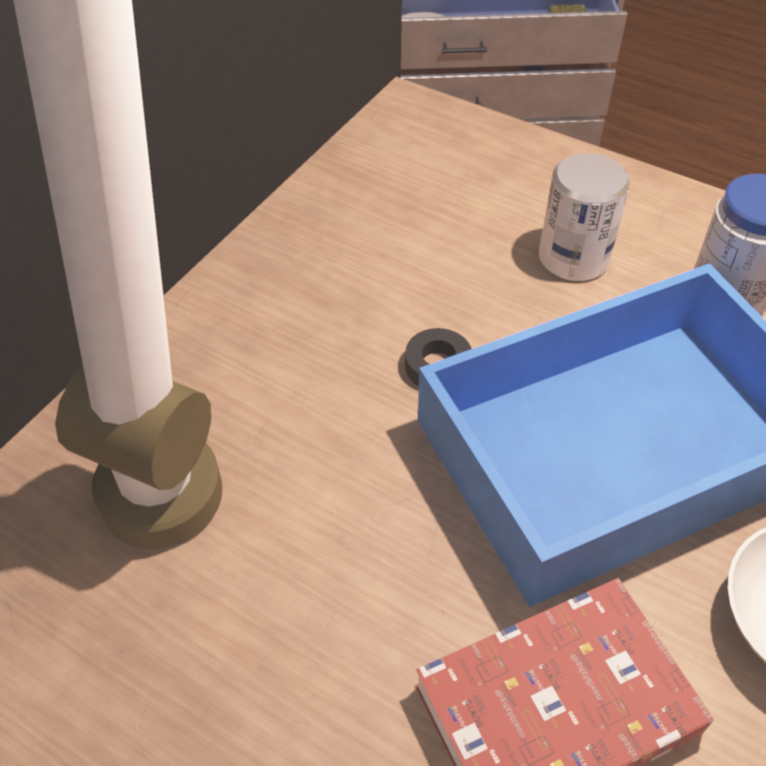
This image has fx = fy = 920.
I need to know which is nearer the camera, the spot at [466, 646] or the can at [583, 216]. The spot at [466, 646].
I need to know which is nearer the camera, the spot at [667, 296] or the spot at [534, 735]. The spot at [534, 735].
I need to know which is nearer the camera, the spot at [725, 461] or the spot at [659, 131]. The spot at [725, 461].
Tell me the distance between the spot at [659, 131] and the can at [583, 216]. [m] 1.858 m.
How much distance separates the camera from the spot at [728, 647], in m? 0.699 m.
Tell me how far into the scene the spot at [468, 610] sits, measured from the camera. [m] 0.718 m.
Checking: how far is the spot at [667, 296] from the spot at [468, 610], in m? 0.347 m.
